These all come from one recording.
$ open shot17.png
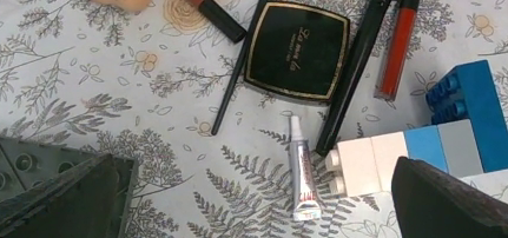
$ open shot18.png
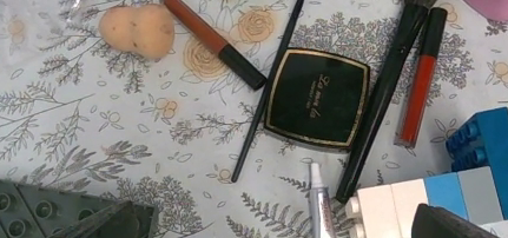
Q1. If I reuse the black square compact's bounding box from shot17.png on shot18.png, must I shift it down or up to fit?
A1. down

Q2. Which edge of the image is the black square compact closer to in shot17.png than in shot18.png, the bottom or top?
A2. top

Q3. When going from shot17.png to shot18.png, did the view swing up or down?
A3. up

